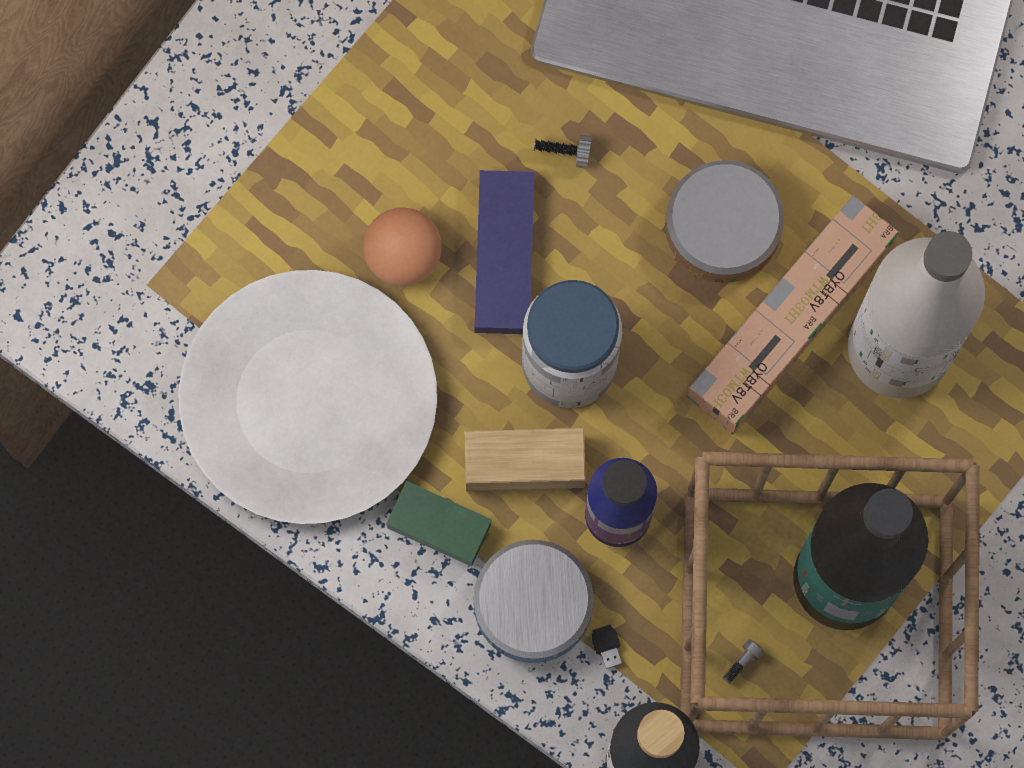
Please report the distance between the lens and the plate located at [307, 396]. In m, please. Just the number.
2.69
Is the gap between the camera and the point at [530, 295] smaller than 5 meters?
yes
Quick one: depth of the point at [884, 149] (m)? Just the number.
2.72
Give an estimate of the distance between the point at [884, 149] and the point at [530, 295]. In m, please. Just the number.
0.28
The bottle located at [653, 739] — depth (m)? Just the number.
2.42
